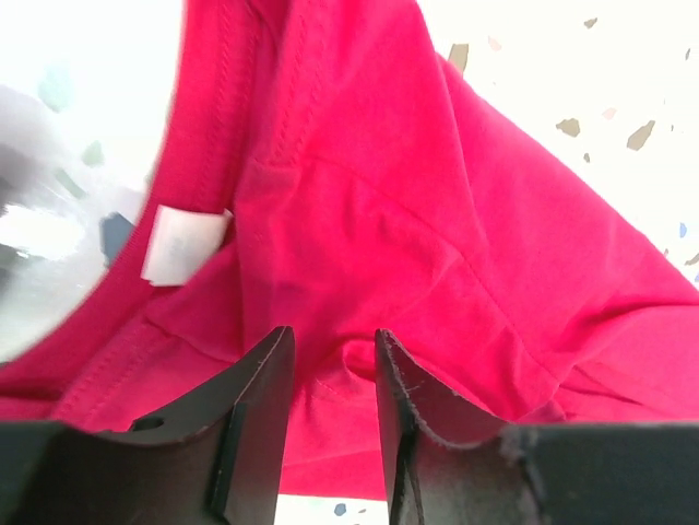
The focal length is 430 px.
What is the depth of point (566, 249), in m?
0.221
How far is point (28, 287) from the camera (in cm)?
14.2
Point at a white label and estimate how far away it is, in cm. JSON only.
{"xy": [186, 237], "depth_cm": 14.8}
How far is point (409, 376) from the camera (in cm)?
9.8
